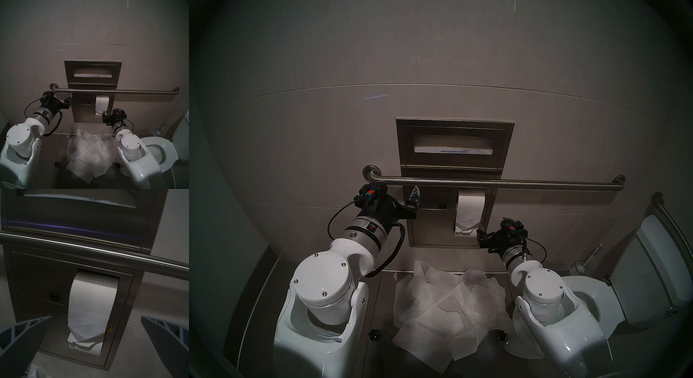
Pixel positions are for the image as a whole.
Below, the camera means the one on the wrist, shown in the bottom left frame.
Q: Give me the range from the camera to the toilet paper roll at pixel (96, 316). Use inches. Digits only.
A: 13.9
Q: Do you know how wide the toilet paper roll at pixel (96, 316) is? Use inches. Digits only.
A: 4.6
